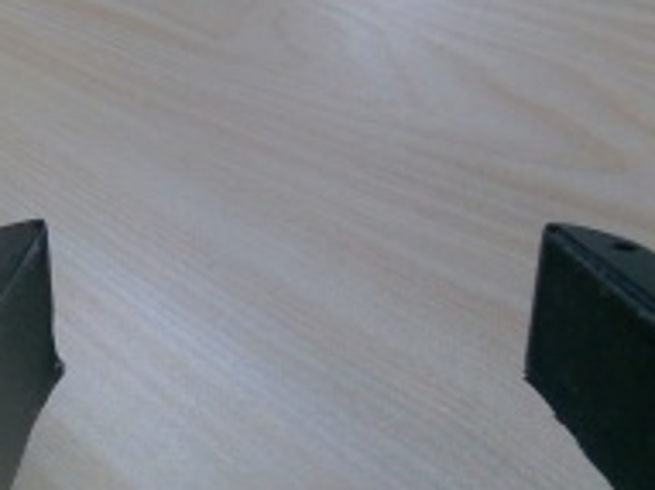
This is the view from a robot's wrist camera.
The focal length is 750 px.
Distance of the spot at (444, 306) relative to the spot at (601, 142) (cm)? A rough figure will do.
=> Roughly 6 cm.
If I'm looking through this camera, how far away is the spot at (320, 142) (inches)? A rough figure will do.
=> Roughly 8 in.
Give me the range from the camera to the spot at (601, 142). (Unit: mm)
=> Roughly 201 mm.
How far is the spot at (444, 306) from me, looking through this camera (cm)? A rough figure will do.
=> Roughly 18 cm.
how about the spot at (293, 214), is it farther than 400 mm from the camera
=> Nope.
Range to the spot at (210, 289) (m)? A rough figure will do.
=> Roughly 0.19 m.
